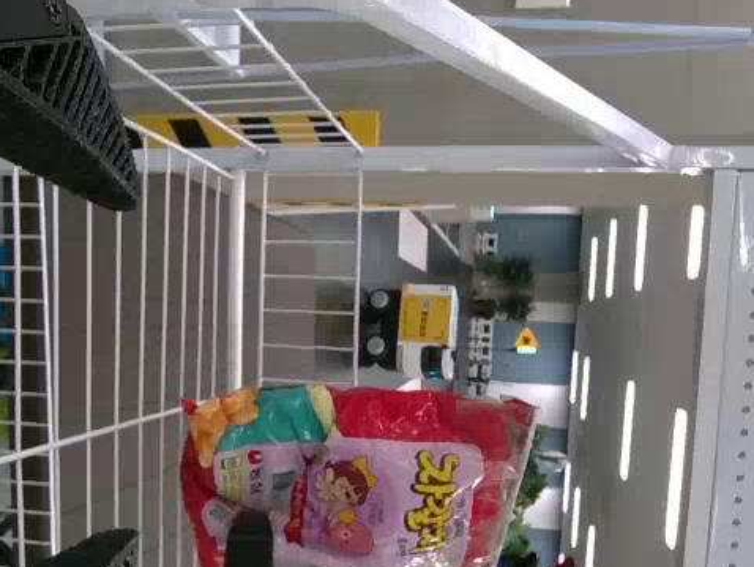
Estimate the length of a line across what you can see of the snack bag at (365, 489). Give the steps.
Physical size ≈ 20.5 cm
Endpoints: (182, 473), (513, 503)
Size in the image = √((513 − 182)² + (503 − 473)²) = 332 px
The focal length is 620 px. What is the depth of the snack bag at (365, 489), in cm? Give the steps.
Depth = focal length × physical size / size in the image = 620 × 20.5 / 332 = 38.3 cm
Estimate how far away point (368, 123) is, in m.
1.458
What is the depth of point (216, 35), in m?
1.280
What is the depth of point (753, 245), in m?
0.412
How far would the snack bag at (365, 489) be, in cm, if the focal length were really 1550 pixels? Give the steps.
Depth = focal length × physical size / size in the image = 1550 × 20.5 / 332 = 95.7 cm
